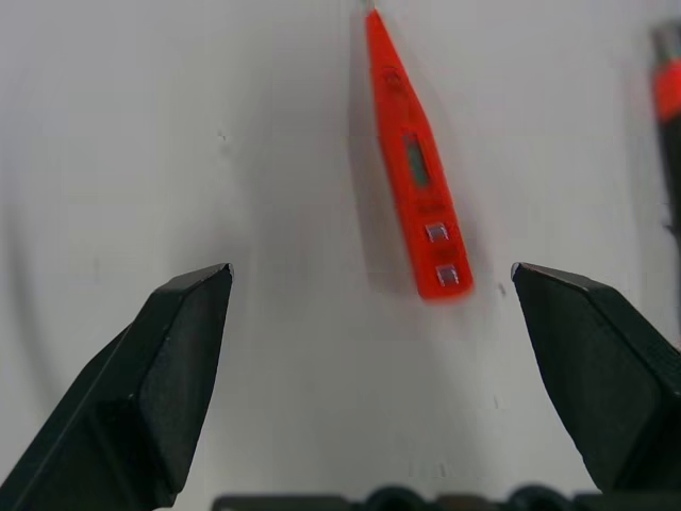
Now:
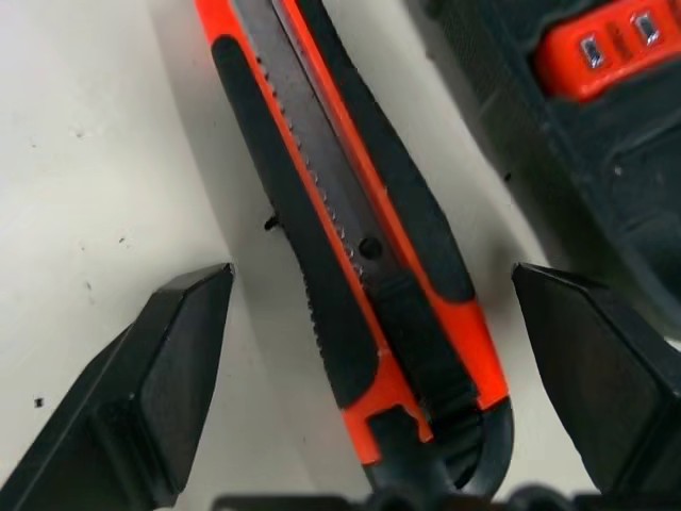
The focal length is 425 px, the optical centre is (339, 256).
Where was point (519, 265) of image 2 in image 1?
on the gripper
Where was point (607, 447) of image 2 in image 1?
on the gripper
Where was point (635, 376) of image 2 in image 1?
on the gripper
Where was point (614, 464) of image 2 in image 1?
on the gripper
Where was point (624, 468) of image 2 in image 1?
on the gripper
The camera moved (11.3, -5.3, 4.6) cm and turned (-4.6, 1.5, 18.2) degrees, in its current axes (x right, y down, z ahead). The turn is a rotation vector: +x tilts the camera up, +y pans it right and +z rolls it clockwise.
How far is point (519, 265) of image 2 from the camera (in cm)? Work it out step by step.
In image 1: it moves with the camera, so can't triangulate
Depth by eye ≈ 10.0 cm
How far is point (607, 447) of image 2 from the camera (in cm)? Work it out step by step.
In image 1: it moves with the camera, so can't triangulate
Depth by eye ≈ 6.9 cm
